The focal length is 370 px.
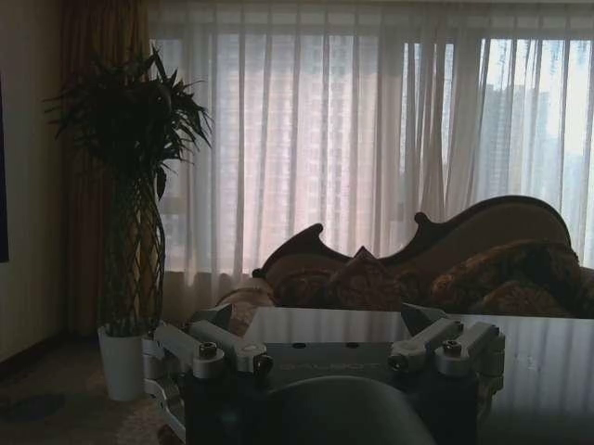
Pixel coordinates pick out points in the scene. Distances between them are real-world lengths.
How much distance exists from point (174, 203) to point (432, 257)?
1.737 meters

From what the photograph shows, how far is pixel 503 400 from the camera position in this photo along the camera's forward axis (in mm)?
416

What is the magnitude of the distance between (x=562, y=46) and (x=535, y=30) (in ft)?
0.700

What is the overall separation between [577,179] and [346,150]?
1.600 meters

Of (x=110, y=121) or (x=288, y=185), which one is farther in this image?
(x=288, y=185)

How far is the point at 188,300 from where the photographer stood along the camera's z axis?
2609mm

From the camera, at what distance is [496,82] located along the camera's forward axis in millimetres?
2476

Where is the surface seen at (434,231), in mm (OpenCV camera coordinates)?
(728, 28, 1943)

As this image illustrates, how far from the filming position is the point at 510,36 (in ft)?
8.042

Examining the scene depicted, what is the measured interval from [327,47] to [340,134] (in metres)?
0.590

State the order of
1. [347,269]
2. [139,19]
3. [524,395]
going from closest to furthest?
[524,395] → [347,269] → [139,19]

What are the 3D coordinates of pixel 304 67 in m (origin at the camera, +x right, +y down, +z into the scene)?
(0.047, -1.077, 2.470)

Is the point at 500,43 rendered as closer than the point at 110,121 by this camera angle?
No

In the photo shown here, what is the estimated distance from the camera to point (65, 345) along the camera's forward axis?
2381mm

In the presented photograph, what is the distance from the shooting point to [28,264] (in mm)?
2156

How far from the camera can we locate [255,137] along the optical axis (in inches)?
98.86

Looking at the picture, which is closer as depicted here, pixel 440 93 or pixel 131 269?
pixel 131 269

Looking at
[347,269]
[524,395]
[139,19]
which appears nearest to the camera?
[524,395]

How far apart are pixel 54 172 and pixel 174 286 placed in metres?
1.066

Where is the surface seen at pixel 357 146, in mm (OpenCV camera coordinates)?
(408, -548, 2500)

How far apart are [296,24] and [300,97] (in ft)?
1.597

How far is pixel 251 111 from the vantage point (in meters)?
2.500

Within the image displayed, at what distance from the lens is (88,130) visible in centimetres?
179.3
